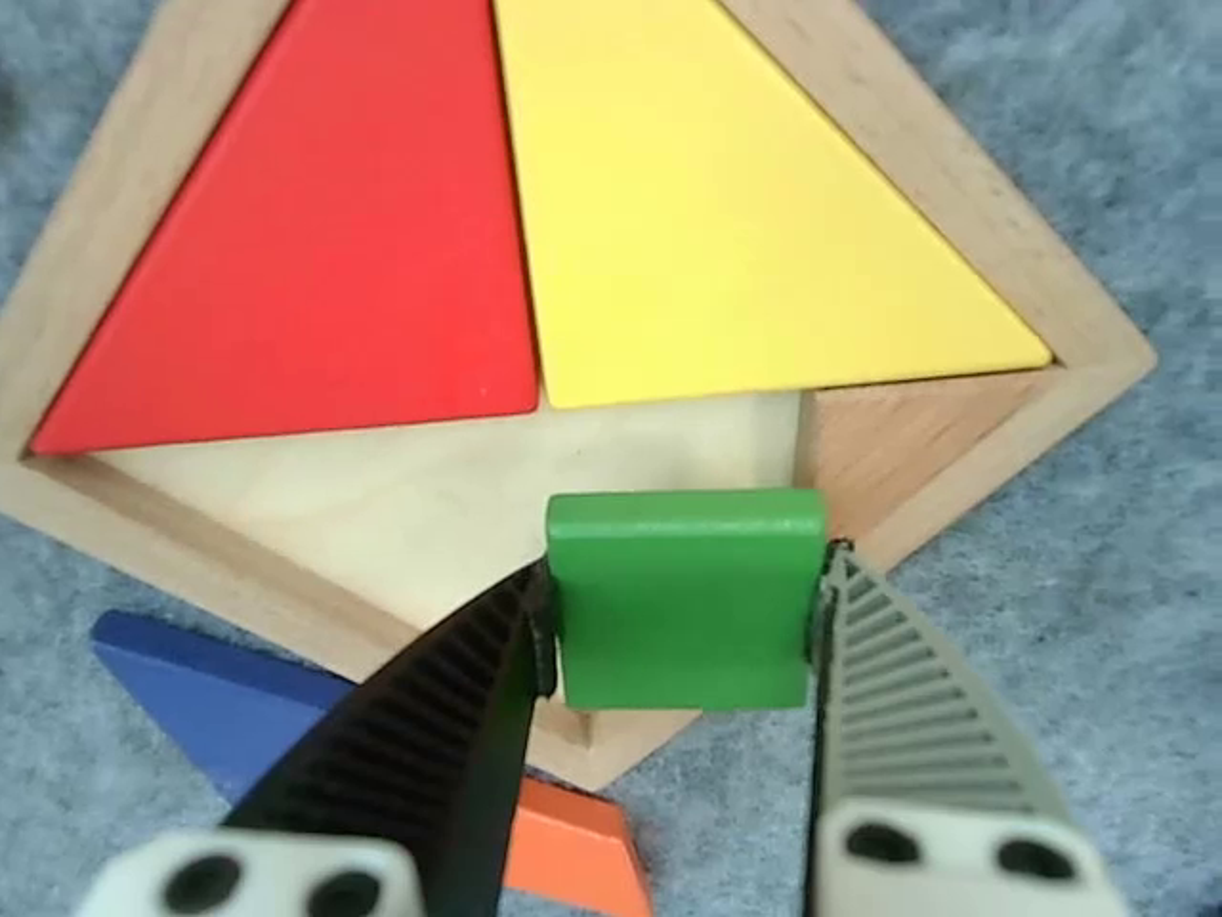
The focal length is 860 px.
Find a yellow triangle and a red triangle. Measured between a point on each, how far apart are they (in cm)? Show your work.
Yellow triangle: pixel (718, 243), depth ≈ 10.4 cm
Red triangle: pixel (329, 281), depth ≈ 10.5 cm
Difference in the image plane ≈ 4.7 cm
Depth difference = 10.5 − 10.4 = 0.1 cm
Total distance = √(difference in the image plane² + depth difference²) = √(4.7² + 0.1²) = 4.7 cm
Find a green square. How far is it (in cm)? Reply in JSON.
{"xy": [684, 587], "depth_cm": 12.0}
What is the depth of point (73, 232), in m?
0.101
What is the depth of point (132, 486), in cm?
12.6
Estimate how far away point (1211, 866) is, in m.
0.208
